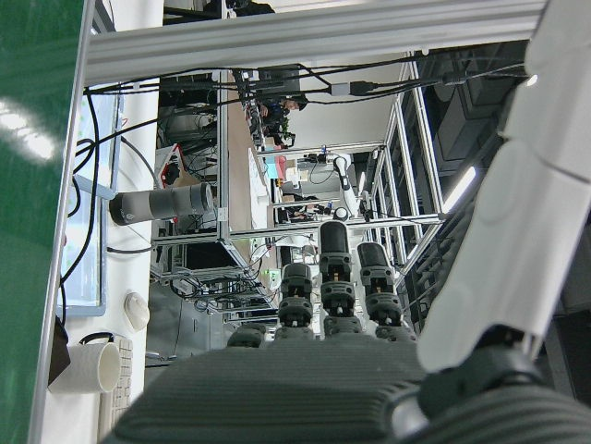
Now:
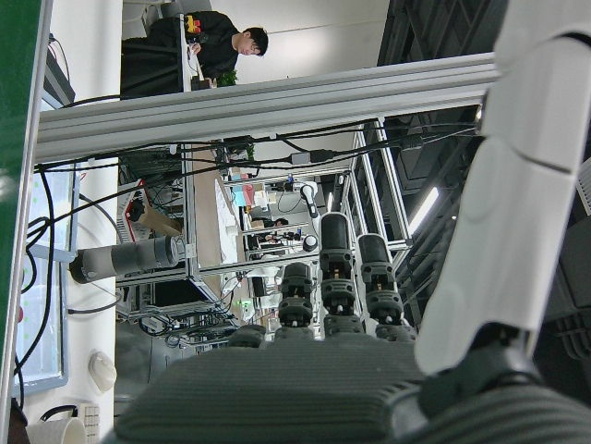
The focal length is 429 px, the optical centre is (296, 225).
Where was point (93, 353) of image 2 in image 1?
[129, 293]
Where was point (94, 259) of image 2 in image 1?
[133, 202]
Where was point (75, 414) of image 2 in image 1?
[111, 340]
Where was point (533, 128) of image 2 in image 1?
moved
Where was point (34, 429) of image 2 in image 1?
[73, 349]
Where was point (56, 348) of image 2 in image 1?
[96, 280]
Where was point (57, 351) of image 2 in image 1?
[96, 282]
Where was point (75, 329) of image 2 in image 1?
[113, 268]
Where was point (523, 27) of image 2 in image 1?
moved
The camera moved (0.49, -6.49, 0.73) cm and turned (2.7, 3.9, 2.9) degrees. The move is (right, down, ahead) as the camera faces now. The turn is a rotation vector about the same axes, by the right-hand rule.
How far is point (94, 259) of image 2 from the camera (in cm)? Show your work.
Same point in image 1: (133, 202)
Lens distortion: small
Corrected for the turn = (133, 202) rotated by (-2.7, -3.9, -2.9) degrees = (98, 231)
Shift in y = 231 - 259 = -28 px
Pixels from centre = 231 - 225 = 6 px
Depth = (focal length * move down - pixels from centre * move ahead) / shift = (429 * (-6.49) - 6 * 0.73) / (-28) = (-2784.21 - 4.38) / (-28) = -2788.59 / (-28) = 99.6 cm
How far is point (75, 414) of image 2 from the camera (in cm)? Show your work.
Same point in image 1: (111, 340)
Lens distortion: small
Corrected for the turn = (111, 340) rotated by (-2.7, -3.9, -2.9) degrees = (79, 377)
Shift in y = 377 - 414 = -37 px
Pixels from centre = 377 - 225 = 152 px
Depth = (focal length * move down - pixels from centre * move ahead) / shift = (429 * (-6.49) - 152 * 0.73) / (-37) = (-2784.21 - 110.96) / (-37) = -2895.17 / (-37) = 78.2 cm
